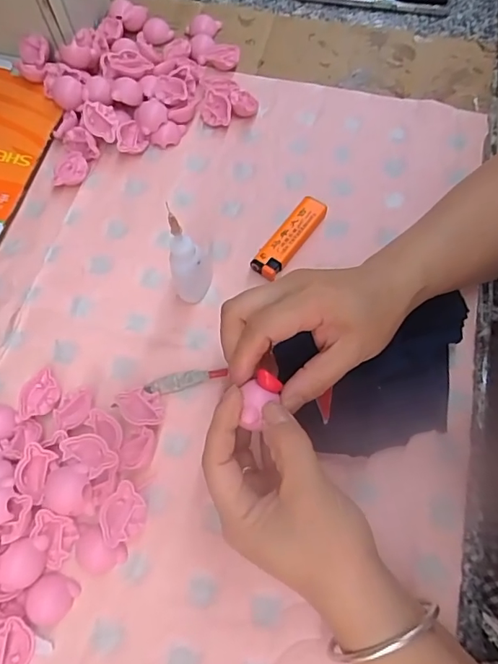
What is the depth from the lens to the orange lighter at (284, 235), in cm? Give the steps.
Opposite edges: (319, 201), (259, 274)
Physical size across the line of sight ≈ 7.8 cm
Size in the image = √((319 − 259)² + (274 − 201)²) = 94 px
Focal length ≈ 490 px
Depth = focal length × physical size ÷ size in the image = 490 × 7.8 ÷ 94 = 40.7 cm
